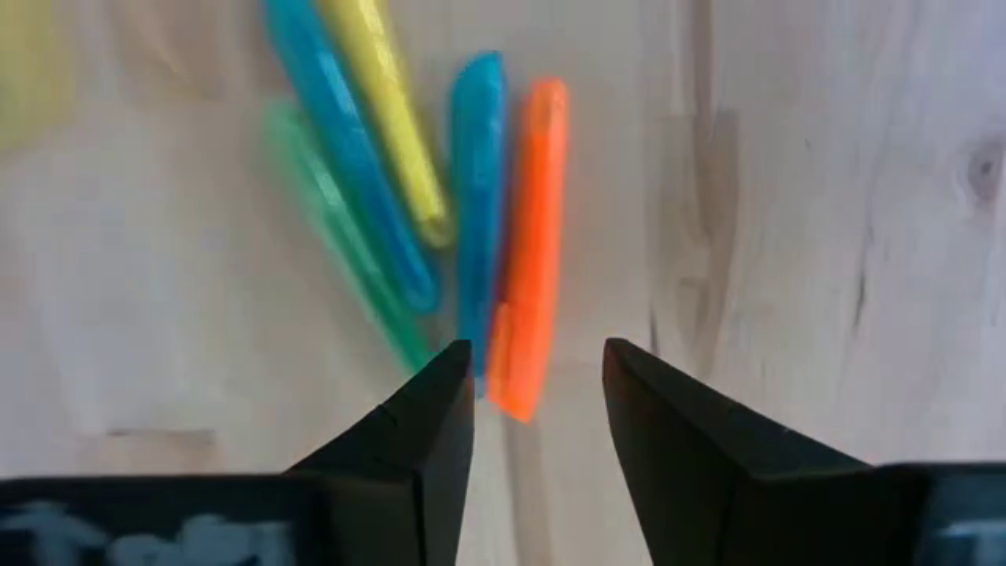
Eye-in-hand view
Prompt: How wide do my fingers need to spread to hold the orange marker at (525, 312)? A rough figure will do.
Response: 13mm

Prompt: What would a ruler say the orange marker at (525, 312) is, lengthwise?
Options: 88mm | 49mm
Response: 88mm

